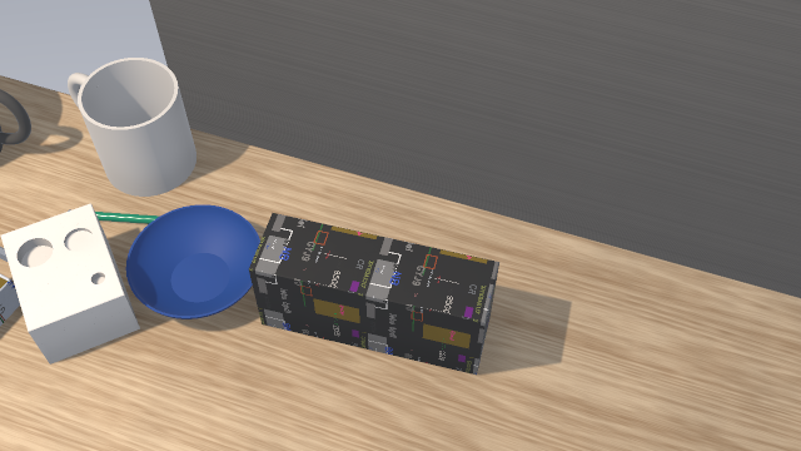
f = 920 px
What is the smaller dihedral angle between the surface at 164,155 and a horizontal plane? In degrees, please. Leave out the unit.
90
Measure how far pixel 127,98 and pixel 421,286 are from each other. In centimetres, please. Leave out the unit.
32.7
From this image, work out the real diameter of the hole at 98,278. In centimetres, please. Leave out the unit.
1.0
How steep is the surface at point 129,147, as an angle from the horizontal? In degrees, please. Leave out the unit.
90
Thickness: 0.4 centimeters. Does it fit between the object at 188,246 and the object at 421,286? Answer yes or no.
yes
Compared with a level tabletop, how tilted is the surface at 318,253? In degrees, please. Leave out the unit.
0
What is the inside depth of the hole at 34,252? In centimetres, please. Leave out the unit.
1.1
